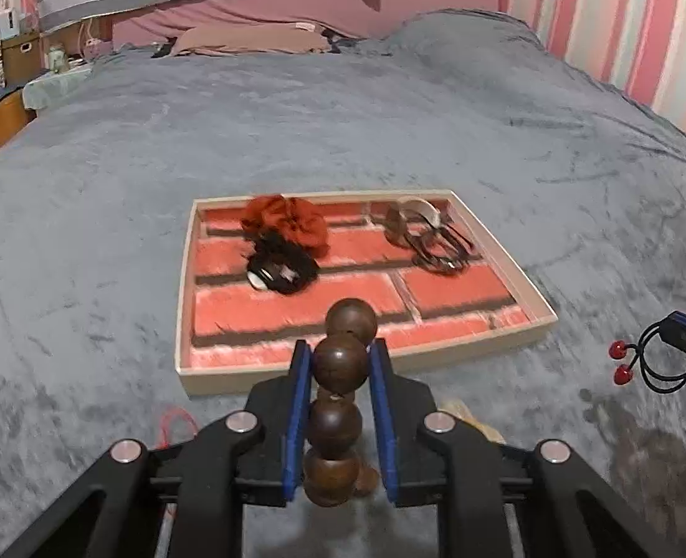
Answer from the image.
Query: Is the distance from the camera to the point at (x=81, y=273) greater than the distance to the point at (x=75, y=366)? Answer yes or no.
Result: yes
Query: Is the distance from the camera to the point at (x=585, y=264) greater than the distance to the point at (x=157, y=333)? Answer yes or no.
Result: yes
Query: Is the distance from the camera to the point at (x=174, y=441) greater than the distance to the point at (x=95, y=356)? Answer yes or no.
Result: no
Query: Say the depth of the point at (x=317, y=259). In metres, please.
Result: 0.409
